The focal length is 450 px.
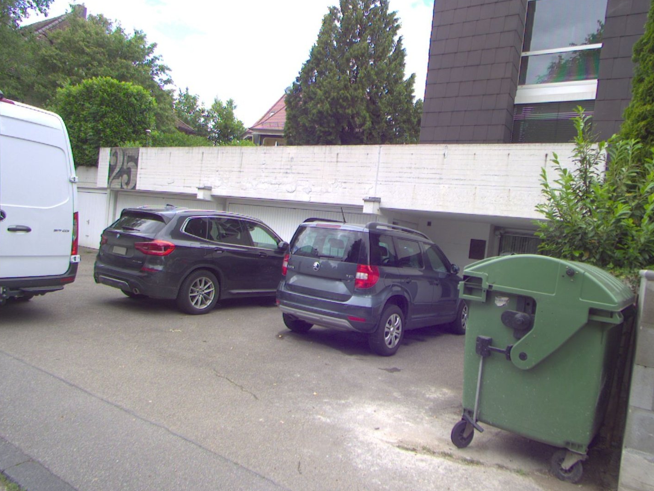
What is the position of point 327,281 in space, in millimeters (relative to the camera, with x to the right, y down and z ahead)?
(18, 446, 5881)

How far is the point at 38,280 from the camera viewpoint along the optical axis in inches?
233

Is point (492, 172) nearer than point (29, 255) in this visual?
No

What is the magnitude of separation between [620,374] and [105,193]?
56.9 ft

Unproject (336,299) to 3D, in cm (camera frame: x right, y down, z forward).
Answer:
(12, 66, 575)

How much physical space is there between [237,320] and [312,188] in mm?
4515

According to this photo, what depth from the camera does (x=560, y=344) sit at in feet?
9.15

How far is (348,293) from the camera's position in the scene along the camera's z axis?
223 inches

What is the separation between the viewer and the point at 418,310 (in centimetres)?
663

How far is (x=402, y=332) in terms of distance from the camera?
6.07 meters

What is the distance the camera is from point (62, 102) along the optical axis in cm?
1745

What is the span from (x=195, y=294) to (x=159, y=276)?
28.3 inches

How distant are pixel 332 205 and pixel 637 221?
24.5 ft

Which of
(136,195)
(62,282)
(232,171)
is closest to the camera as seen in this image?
(62,282)

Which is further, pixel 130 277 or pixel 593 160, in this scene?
pixel 130 277

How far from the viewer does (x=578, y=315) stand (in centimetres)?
273

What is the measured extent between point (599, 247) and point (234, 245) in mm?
5694

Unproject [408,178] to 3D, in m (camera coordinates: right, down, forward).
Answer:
(1.71, -1.36, 9.49)

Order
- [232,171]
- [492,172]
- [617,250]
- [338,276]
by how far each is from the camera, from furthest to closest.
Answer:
[232,171], [492,172], [338,276], [617,250]

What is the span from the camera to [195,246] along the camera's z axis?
7.26 metres

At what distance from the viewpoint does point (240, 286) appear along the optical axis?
8.07m

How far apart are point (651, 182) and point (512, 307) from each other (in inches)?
85.7

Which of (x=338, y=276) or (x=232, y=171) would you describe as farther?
(x=232, y=171)
